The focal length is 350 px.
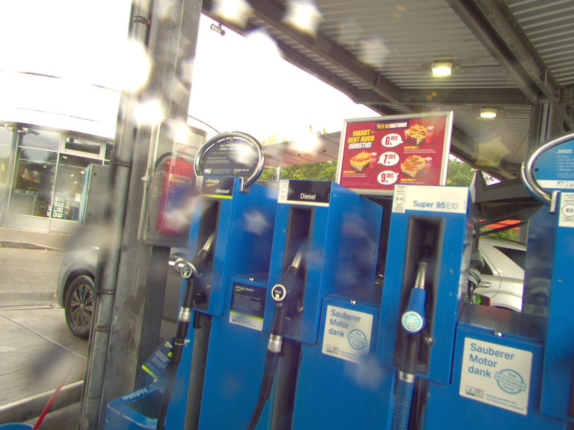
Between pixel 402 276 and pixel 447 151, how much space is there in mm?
1305

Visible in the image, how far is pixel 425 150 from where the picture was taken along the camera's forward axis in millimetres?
1294

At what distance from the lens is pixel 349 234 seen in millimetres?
1304

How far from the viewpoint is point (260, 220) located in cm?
152

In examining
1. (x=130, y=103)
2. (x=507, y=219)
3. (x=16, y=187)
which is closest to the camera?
(x=130, y=103)

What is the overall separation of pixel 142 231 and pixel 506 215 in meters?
2.12

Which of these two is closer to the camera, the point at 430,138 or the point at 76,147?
the point at 430,138

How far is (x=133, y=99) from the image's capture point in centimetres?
200

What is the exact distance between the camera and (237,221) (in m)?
1.36

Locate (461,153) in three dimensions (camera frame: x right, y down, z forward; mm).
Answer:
(634, -214, 1307)

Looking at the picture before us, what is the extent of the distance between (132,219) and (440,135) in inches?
62.9

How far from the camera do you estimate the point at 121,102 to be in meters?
2.15

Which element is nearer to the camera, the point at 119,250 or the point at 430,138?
the point at 430,138

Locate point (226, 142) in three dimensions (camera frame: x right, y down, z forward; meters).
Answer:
(-0.23, -0.27, 1.36)

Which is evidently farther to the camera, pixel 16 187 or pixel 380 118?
pixel 16 187

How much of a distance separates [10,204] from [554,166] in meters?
16.5

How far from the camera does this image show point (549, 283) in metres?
1.34

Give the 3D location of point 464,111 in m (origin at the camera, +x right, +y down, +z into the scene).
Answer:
(0.61, -0.34, 1.24)

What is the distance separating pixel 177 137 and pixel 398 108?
3.86 ft

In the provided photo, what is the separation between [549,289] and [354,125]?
94 cm

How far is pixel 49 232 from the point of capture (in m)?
12.8

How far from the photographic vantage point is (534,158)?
296 inches

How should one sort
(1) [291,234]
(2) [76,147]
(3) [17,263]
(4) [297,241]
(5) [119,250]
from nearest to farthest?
(1) [291,234] → (4) [297,241] → (5) [119,250] → (3) [17,263] → (2) [76,147]
